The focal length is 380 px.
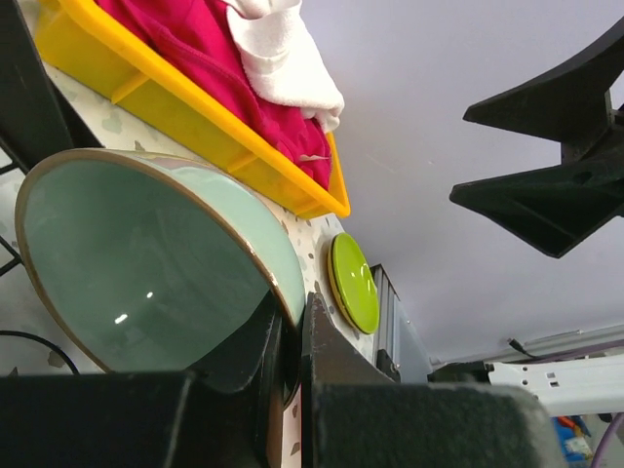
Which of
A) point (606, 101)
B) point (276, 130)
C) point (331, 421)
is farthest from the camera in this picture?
point (276, 130)

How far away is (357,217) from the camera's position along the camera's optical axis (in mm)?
710

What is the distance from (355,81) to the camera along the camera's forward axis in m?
0.588

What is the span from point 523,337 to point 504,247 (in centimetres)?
23.3

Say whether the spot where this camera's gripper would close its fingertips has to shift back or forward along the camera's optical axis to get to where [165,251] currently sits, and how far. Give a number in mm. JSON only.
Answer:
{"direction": "forward", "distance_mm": 20}

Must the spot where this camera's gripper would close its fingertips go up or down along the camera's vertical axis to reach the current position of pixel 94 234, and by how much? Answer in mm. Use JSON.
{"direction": "up", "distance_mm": 25}

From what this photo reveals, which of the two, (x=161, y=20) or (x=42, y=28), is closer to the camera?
(x=42, y=28)

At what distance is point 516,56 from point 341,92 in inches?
10.00

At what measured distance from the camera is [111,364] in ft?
0.546

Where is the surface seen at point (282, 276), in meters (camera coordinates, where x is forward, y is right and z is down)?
(0.113, -0.011, 0.012)

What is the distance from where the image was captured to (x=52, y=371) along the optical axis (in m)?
0.188

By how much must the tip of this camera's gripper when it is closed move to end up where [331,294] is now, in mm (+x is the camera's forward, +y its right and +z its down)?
(368, 25, 54)

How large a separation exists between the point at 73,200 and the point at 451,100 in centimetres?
56.4

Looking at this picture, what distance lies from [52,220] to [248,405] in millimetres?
118

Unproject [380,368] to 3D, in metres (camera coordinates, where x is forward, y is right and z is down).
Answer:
(0.078, 0.013, 0.027)

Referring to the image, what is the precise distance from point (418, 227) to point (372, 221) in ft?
0.277

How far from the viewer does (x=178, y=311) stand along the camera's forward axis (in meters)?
0.175

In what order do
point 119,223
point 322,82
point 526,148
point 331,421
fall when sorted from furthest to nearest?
point 526,148
point 322,82
point 119,223
point 331,421

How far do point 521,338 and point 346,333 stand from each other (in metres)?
0.479

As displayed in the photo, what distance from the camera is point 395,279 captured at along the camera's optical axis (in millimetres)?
768

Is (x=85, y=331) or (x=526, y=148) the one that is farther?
(x=526, y=148)

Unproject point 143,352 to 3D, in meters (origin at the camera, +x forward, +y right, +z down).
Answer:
(0.171, -0.079, 0.052)

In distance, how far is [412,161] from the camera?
2.090ft

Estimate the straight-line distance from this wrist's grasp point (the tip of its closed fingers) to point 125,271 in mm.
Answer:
80

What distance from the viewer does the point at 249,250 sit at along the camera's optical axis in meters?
0.104

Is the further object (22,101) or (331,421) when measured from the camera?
(22,101)

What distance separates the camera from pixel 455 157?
24.43 inches
